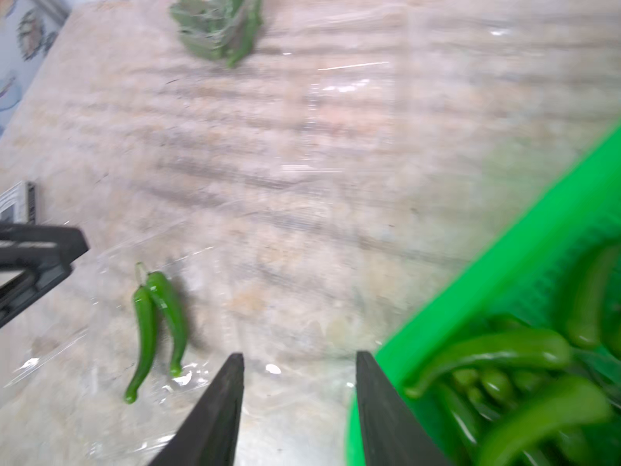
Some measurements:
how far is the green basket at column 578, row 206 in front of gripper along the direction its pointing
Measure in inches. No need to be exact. Approx. 3 in.
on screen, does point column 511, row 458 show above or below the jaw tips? In the image, point column 511, row 458 is below the jaw tips.
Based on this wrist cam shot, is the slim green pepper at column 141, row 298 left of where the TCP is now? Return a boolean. true
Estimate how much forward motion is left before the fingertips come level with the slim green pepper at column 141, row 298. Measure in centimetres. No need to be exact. Around 15 cm to go.
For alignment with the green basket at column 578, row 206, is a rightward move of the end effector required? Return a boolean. true
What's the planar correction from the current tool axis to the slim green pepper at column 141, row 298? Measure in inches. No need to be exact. Move the gripper 7 in left and 4 in down.
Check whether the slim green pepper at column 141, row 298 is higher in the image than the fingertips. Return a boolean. True.
